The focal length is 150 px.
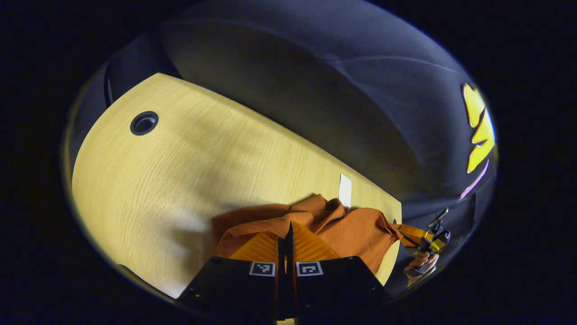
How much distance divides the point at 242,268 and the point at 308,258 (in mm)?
44

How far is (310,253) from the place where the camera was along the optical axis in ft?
0.276

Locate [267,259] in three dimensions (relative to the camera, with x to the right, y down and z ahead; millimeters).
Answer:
(-13, 71, 76)

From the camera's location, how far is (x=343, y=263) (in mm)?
63

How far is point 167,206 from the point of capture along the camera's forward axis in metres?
0.145

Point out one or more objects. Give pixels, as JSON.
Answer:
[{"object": "black booth wall", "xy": [338, 90]}, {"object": "wooden table", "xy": [180, 180]}, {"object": "orange ribbed garment", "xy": [356, 230]}]

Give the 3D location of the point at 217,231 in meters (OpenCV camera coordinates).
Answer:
(-0.100, 0.108, 0.170)

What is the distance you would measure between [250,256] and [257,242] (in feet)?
0.071

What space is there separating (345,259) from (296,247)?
4.0 centimetres

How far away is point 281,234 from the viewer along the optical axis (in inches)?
4.65

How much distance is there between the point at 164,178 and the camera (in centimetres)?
15.7

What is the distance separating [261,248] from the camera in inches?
3.60

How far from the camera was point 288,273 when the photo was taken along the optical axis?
6.5 centimetres

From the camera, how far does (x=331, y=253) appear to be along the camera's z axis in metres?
0.081
